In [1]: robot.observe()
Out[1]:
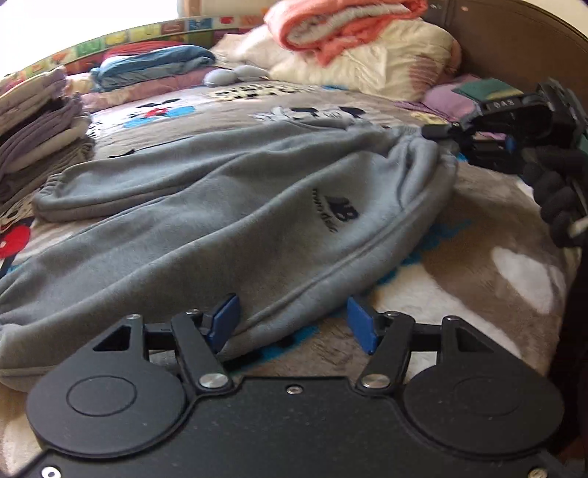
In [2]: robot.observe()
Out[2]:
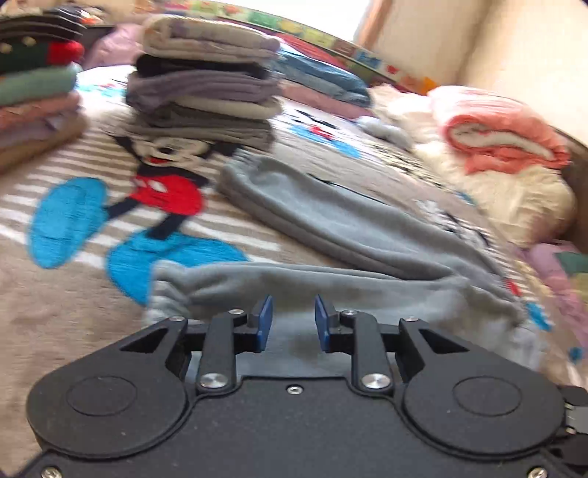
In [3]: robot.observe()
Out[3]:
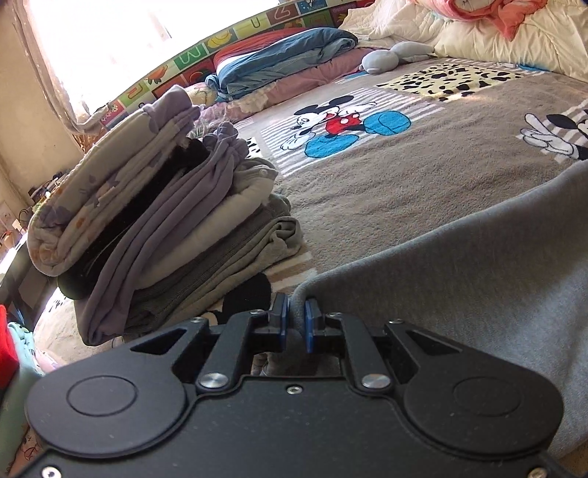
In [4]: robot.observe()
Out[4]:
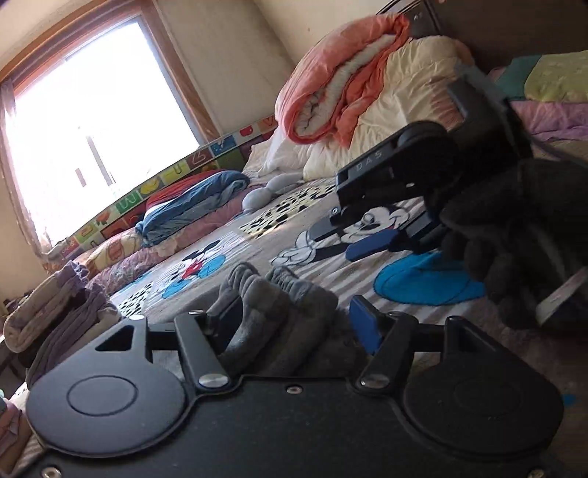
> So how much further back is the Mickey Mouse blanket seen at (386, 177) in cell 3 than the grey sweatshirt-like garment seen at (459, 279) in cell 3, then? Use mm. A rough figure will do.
Around 166 mm deeper.
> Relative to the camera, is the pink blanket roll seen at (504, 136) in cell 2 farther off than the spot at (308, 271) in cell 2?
Yes.
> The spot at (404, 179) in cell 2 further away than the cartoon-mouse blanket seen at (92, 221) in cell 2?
Yes.
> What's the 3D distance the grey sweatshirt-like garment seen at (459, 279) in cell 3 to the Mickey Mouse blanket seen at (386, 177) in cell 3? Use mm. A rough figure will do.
Best guess: 190 mm.
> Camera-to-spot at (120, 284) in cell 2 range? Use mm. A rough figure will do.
155 mm from the camera.
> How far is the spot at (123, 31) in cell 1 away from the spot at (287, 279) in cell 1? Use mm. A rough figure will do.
Roughly 1733 mm in a straight line.
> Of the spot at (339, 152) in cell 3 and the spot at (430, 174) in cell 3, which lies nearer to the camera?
The spot at (430, 174) in cell 3.
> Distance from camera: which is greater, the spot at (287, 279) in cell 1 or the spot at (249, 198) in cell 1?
The spot at (249, 198) in cell 1 is deeper.
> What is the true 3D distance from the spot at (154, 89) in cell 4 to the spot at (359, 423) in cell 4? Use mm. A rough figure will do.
Straight line: 2037 mm.
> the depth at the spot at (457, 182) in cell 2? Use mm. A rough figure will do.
833 mm from the camera.
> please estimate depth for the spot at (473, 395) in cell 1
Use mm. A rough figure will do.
Looks like 47 mm.
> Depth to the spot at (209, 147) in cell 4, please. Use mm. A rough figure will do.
Around 1559 mm.
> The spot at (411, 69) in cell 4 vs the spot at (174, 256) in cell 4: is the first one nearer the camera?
Yes.
